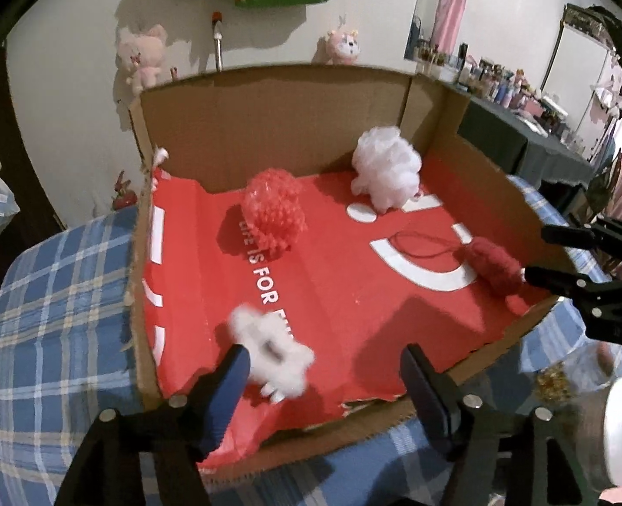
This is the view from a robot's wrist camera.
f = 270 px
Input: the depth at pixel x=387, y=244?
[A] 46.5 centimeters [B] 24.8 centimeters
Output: [B]
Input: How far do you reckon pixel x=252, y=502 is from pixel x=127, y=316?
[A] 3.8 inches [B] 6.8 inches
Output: [B]
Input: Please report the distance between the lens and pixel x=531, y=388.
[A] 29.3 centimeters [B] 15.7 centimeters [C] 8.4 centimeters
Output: [B]
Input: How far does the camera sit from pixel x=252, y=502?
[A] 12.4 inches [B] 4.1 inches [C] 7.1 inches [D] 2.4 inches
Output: [B]
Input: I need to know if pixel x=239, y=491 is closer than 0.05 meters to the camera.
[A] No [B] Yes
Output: [A]
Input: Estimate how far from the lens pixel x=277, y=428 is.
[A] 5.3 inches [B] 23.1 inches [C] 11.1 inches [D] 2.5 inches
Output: [A]
